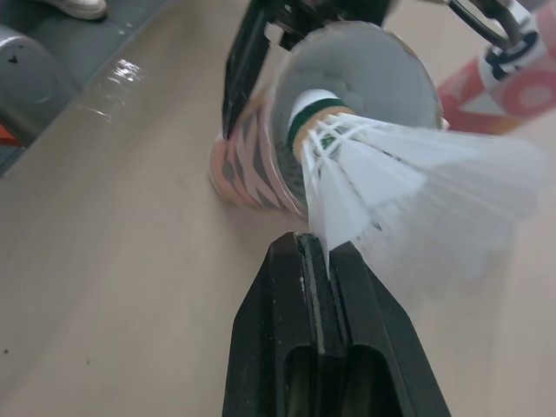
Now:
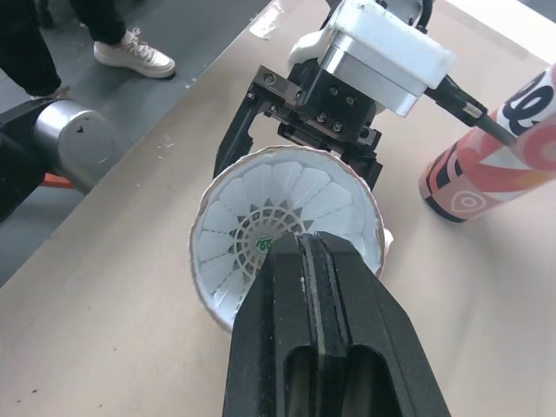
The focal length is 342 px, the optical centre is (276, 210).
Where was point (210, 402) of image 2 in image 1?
[208, 318]
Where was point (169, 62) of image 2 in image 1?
[99, 1]
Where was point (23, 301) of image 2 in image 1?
out of view
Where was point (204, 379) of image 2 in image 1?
[200, 296]
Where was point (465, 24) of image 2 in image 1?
out of view
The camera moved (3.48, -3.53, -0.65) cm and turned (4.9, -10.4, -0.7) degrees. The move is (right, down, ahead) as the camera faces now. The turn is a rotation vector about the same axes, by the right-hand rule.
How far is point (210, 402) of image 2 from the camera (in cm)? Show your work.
Same point in image 1: (208, 318)
Lens distortion: small
With the camera's turn undone = (208, 318) rotated by (-4.9, 10.4, 0.7) degrees = (268, 348)
Parallax in x = 268 − 210 = 58 px
Pixels from centre = 268 − 276 = -8 px
Depth = (focal length × move right − pixels from centre × move ahead) ÷ parallax = (342 × 3.48 − (-8) × (-0.65)) ÷ 58 = (1190.16 − 5.2) ÷ 58 = 1184.96 ÷ 58 = 20.4 cm
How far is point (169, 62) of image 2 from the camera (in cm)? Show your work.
Same point in image 1: (99, 1)
Lens distortion: small
With the camera's turn undone = (99, 1) rotated by (-4.9, 10.4, 0.7) degrees = (180, 50)
Parallax in y = 50 − 62 = -12 px
Pixels from centre = 50 − 210 = -160 px
Depth = (focal length × move down − pixels from centre × move ahead) ÷ parallax = (342 × (-3.53) − (-160) × (-0.65)) ÷ (-12) = (-1207.26 − 104) ÷ (-12) = -1311.26 ÷ (-12) = 109.3 cm
